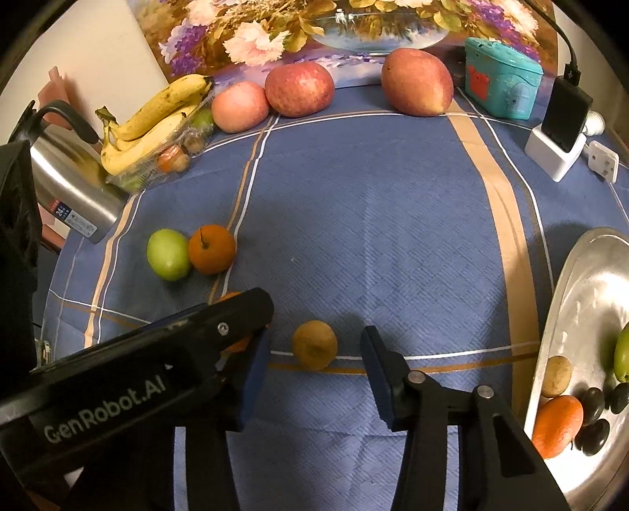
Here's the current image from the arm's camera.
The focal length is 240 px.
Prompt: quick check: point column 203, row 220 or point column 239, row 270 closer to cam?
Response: point column 239, row 270

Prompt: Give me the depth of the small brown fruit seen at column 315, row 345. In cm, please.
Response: approximately 11.9 centimetres

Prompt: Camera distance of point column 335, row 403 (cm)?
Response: approximately 12.0 centimetres

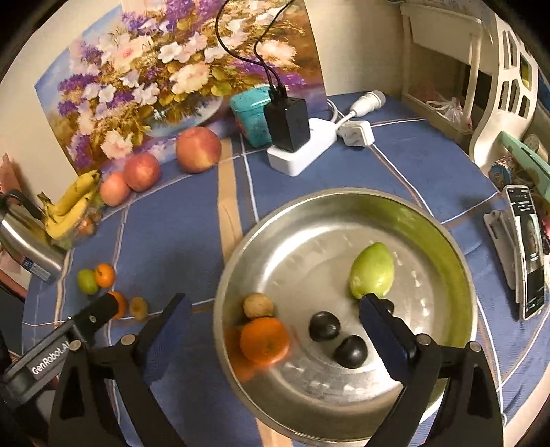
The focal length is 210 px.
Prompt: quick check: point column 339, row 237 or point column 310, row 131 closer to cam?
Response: point column 339, row 237

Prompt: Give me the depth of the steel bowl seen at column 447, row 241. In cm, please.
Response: approximately 15.2 centimetres

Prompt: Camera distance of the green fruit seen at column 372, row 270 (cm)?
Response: approximately 15.5 centimetres

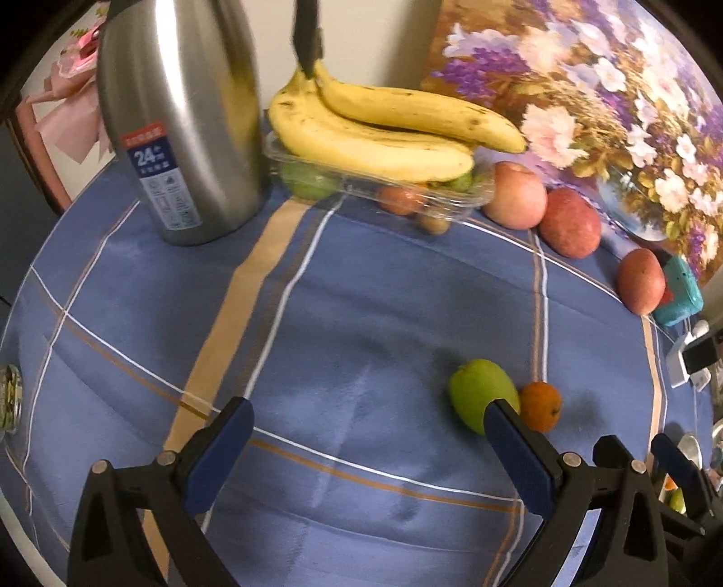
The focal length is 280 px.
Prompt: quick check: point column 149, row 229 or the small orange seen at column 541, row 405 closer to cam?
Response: the small orange seen at column 541, row 405

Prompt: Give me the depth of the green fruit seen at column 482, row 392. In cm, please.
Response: approximately 14.1 centimetres

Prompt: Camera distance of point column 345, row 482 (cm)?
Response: approximately 14.0 centimetres

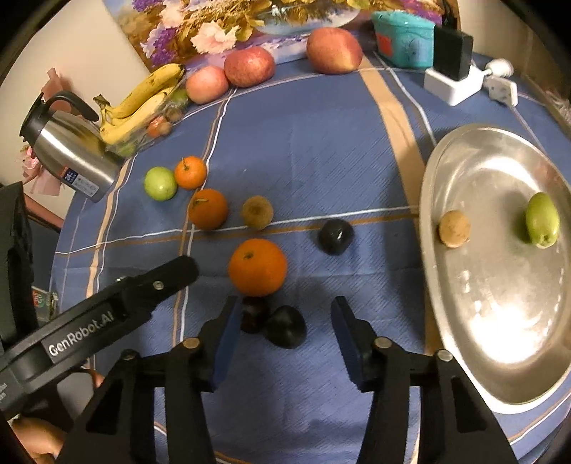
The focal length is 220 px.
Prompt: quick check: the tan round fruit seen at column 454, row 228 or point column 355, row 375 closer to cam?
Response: point column 355, row 375

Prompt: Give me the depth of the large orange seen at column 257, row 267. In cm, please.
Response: approximately 13.5 centimetres

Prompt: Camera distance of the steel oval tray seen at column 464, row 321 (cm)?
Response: approximately 10.5 centimetres

